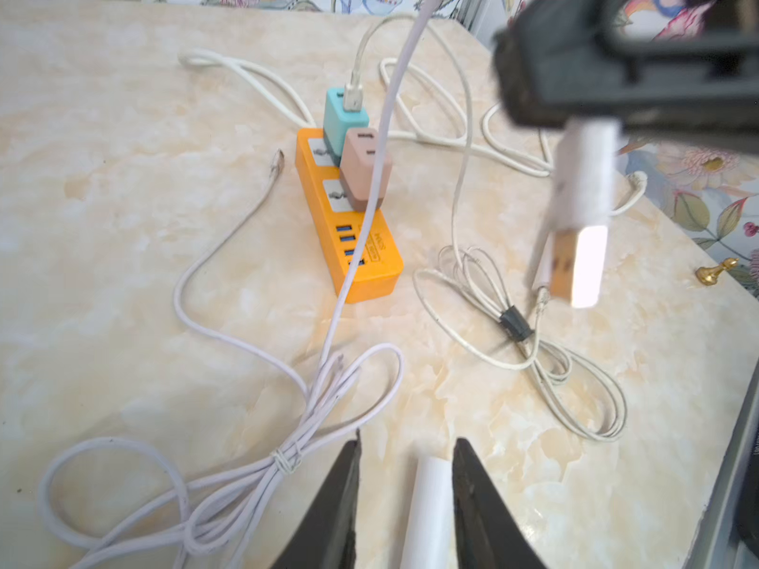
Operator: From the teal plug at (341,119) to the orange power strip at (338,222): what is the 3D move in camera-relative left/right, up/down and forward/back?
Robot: Left 0.003m, down 0.073m, forward 0.003m.
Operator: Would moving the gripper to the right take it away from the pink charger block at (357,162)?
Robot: Yes.
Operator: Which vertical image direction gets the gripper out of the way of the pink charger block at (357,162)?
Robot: Down.
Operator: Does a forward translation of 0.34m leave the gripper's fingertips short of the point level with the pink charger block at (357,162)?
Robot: No.
